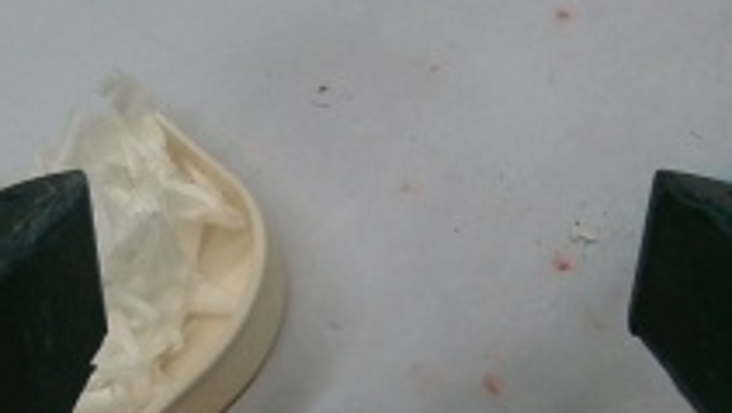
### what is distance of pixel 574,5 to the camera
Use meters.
0.195 meters

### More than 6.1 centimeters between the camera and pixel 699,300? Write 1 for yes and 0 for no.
1

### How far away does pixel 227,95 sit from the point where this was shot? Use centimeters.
21.6 centimeters

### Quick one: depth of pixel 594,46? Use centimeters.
18.5 centimeters

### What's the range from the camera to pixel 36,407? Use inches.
3.3 inches

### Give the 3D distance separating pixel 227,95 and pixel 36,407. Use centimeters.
14.3 centimeters

